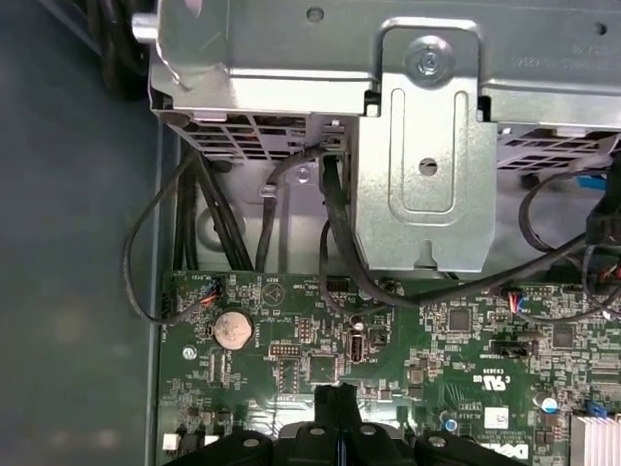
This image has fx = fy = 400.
Need to know if point (239, 193) is further from the camera than the folded sheet-metal cage at (422, 171). (yes/no)
Yes.

is the camera less than 500 millimetres away from the green motherboard at (193, 330)
(yes/no)
Yes.

Let me know the depth of the round silver coin battery at (233, 328). Tell me briefly.
About 211 millimetres.

